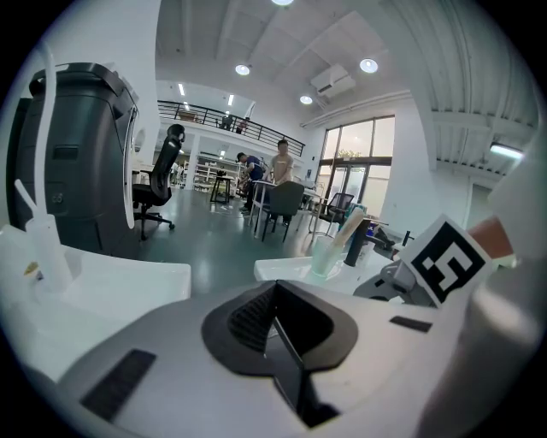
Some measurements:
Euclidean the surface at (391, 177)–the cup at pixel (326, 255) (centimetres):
429
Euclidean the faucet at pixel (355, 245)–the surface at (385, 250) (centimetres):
311
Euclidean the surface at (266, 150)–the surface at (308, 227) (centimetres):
393
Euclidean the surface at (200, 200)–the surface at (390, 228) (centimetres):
507
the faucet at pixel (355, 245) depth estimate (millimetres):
398
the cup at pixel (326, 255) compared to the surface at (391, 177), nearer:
cup at pixel (326, 255)
